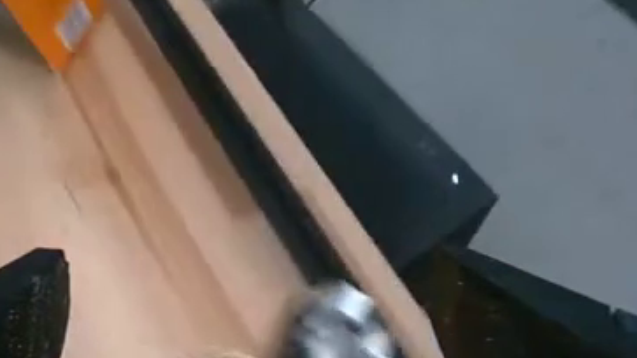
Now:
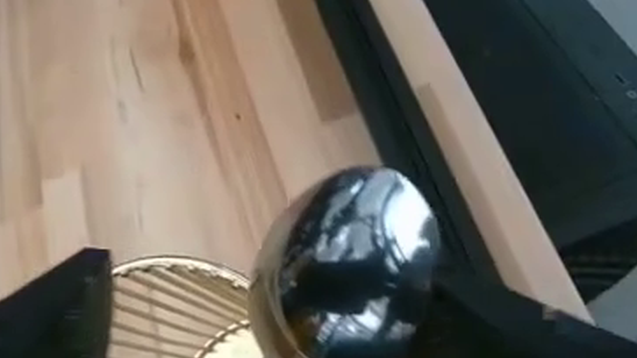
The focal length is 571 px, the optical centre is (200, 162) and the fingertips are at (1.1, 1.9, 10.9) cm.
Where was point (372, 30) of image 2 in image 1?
[258, 146]
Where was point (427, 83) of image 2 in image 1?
[303, 182]
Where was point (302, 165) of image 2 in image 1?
[234, 269]
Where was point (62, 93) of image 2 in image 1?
[3, 224]
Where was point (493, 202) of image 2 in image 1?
[363, 263]
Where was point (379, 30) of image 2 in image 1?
[263, 146]
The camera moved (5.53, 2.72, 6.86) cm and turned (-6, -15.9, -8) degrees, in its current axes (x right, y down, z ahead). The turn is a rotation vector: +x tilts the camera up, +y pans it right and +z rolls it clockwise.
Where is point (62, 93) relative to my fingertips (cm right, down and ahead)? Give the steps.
In image 1: (3, 224)
Lens distortion: small
Without the rotation = (3, 224) rotated by (6, 15.9, 8) degrees = (167, 146)
Shift in x = 167 − 62 = 105 px
Pixels from centre = 167 − 200 = -33 px
Depth = (focal length × move right − pixels from centre × move ahead) / shift = (571 × 5.53 − (-33) × 6.86) / 105 = (3157.63 − (-226.38)) / 105 = 3384.01 / 105 = 32.2 cm
Right of the camera = (x − centre x) × depth / focal length = (62 − 200) × 32.2 / 571 = -7.8 cm
Down from the camera = (y − centre y) × depth / focal length = (93 − 162) × 32.2 / 571 = -3.9 cm
Offset = (right, down, depth) − fingertips = (-7.8, -3.9, 32.2) − (1.1, 1.9, 10.9) = (-8.9, -5.8, 21.3) cm
Would closing now pinch that exact spot? no
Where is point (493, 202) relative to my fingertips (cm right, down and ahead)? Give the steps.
In image 1: (363, 263)
Lens distortion: small
Without the rotation = (363, 263) rotated by (6, 15.9, 8) degrees = (535, 247)
Shift in y = 247 − 202 = 45 px
Pixels from centre = 247 − 162 = 85 px
Depth = (focal length × move down − pixels from centre × move ahead) / shift = (571 × 2.72 − 85 × 6.86) / 45 = (1553.12 − 583.1) / 45 = 970.02 / 45 = 21.6 cm
Right of the camera ≈ 11.3 cm
Down from the camera ≈ 1.5 cm
Offset = (right, down, depth) − fingertips = (11.3, 1.5, 21.6) − (1.1, 1.9, 10.9) = (10.2, -0.4, 10.7) cm
Would closing now pinch that exact spot? no
